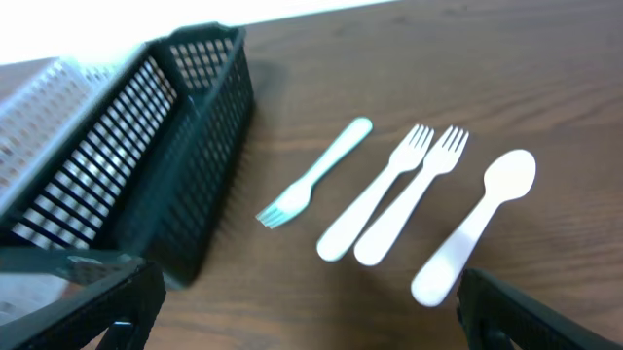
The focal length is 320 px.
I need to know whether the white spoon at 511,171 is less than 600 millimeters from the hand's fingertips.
Yes
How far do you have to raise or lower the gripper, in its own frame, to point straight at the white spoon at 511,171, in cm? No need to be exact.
Down: 4 centimeters
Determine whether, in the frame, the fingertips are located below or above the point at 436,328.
Above
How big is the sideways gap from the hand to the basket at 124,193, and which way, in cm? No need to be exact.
Left: 19 centimeters
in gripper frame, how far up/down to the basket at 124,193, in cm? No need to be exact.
Down: 8 centimeters
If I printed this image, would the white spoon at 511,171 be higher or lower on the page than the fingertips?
Higher
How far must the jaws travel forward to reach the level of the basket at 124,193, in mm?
203 millimeters
